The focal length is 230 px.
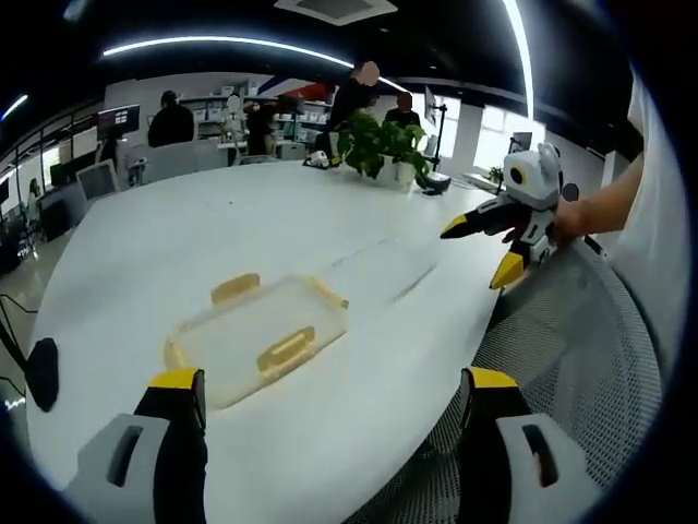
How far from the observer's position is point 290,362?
18.6cm

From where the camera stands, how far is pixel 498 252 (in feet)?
1.57

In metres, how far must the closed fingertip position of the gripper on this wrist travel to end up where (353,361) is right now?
0.09

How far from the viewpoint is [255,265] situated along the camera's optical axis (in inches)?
12.44

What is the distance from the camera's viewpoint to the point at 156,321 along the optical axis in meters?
0.20

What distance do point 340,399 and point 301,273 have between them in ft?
0.60

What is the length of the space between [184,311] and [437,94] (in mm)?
5966

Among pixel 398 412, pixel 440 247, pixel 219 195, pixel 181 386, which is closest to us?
pixel 181 386

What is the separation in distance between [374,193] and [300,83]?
457.3cm

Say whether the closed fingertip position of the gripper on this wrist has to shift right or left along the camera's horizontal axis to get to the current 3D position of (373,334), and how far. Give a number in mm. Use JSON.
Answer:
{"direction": "right", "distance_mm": 33}

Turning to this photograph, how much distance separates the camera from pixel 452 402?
6.66 inches

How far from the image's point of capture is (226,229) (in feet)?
1.33

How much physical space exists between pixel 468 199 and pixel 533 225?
2.905 ft

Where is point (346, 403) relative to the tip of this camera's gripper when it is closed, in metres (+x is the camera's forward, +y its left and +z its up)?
(0.043, -0.004, -0.064)

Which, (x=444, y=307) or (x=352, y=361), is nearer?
(x=352, y=361)

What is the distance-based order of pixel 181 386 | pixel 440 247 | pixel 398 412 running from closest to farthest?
pixel 181 386
pixel 398 412
pixel 440 247

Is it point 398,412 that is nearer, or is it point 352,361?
point 398,412

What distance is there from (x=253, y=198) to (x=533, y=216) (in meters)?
0.62

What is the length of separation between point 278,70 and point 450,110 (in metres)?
3.83

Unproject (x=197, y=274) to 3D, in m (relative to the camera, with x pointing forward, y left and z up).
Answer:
(0.280, 0.208, -0.014)

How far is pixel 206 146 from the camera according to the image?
3.640ft

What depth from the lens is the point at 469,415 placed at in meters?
0.07

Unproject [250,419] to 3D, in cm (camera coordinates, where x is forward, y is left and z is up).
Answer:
(14.0, 7.4, -12.1)

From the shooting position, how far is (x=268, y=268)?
0.32 metres

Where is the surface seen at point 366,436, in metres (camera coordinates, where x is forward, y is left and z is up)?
(0.143, -0.017, -0.133)

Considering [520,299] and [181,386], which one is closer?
[181,386]

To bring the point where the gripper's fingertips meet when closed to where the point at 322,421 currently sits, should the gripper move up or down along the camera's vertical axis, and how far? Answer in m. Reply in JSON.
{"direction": "down", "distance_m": 0.072}
